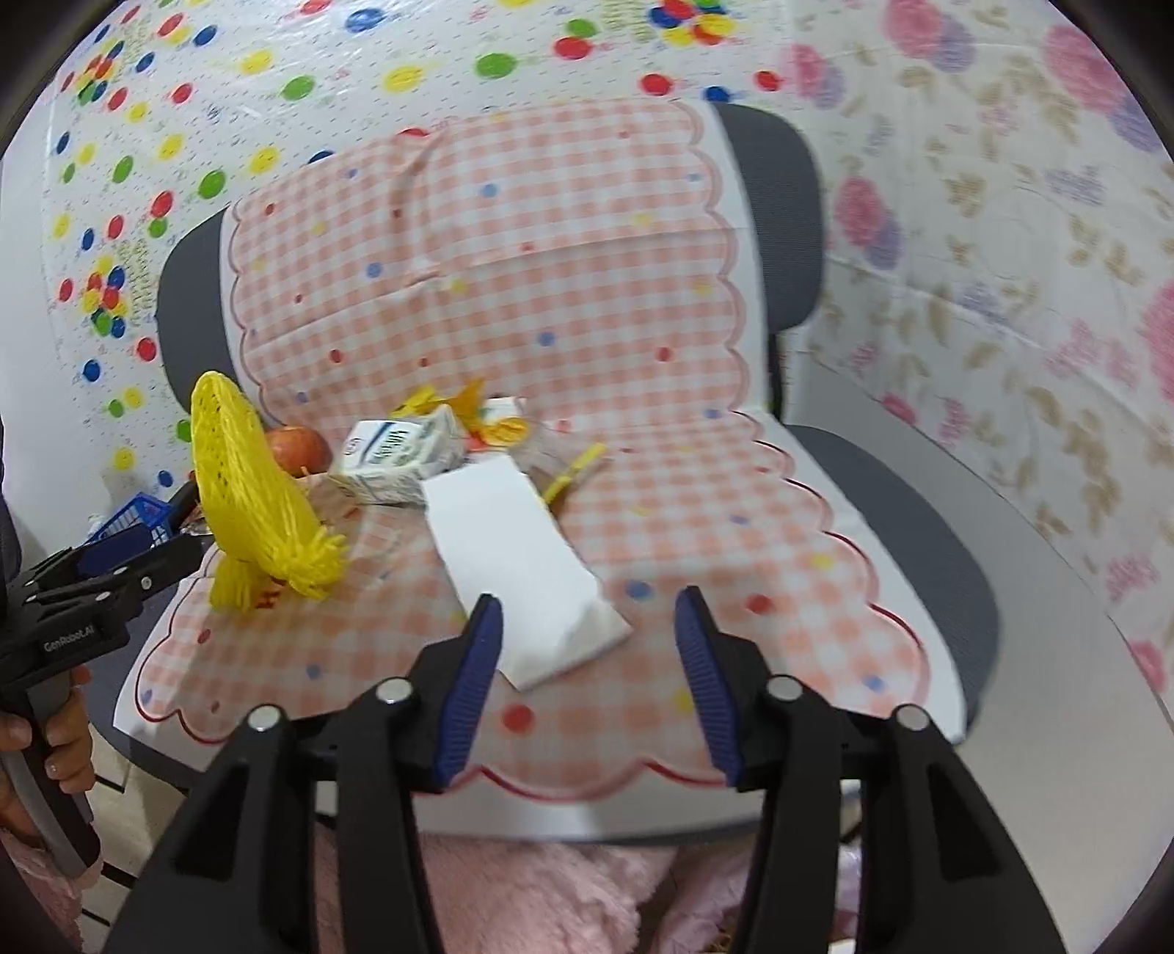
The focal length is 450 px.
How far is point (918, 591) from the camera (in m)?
0.223
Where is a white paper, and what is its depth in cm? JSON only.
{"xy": [499, 541], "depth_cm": 28.4}
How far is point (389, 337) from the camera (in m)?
0.396
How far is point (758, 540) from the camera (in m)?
0.290
